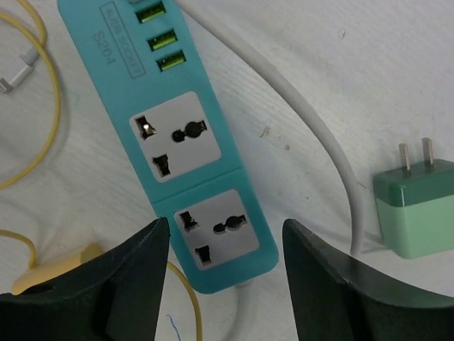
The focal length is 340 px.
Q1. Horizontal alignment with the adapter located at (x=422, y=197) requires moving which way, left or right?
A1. Right!

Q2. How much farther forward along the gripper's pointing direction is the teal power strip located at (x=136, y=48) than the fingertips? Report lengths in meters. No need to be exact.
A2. Close to 0.06 m.

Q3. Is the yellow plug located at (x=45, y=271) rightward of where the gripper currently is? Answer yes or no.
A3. No

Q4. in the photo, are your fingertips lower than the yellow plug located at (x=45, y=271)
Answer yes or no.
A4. No.

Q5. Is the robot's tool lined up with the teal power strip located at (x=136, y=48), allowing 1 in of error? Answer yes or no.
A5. No

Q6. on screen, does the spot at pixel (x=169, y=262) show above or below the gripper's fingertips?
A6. In the image, the spot at pixel (x=169, y=262) is below the gripper's fingertips.

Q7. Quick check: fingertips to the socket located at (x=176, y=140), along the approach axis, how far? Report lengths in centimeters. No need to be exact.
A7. About 3 cm.

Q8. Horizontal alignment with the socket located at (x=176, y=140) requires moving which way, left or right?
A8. Left, that's it.

